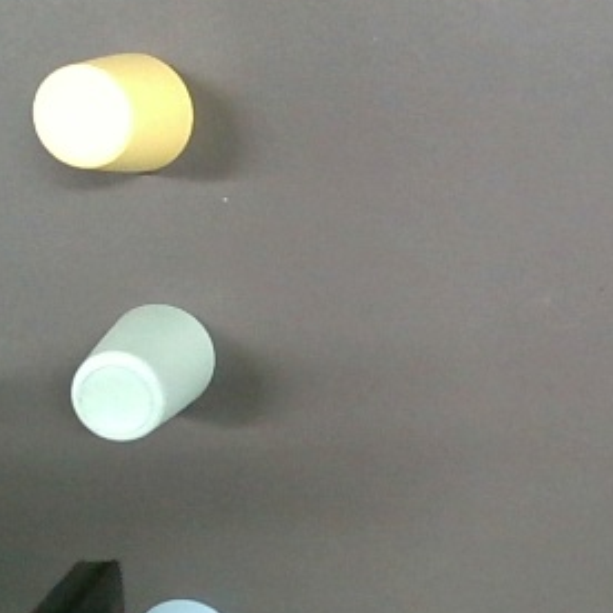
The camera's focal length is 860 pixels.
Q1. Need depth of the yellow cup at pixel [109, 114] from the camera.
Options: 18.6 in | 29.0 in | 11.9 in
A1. 18.6 in

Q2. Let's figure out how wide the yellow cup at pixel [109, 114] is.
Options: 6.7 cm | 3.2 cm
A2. 6.7 cm

